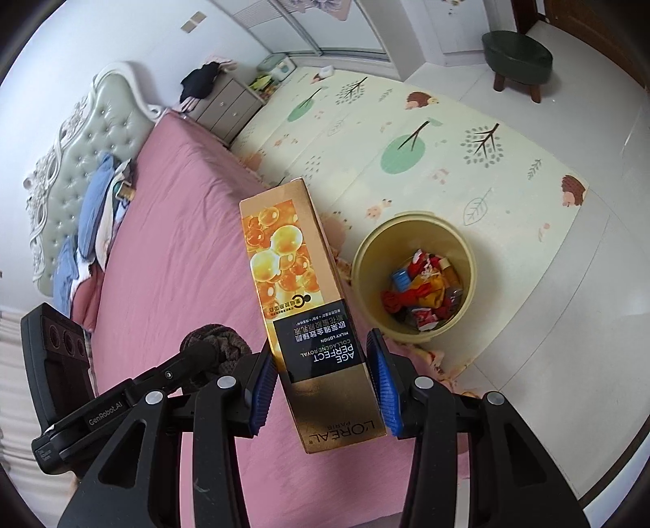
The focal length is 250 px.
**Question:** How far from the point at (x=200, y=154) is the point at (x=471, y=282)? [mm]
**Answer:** Close to 875 mm.

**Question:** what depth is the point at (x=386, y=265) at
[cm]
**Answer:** Looks like 71.1 cm.

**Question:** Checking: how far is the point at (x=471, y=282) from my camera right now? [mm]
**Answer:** About 449 mm from the camera.

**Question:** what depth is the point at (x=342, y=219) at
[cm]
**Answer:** 94.9 cm.

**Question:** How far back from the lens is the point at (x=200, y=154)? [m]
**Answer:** Around 0.704 m.

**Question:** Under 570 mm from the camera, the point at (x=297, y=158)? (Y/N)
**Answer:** N

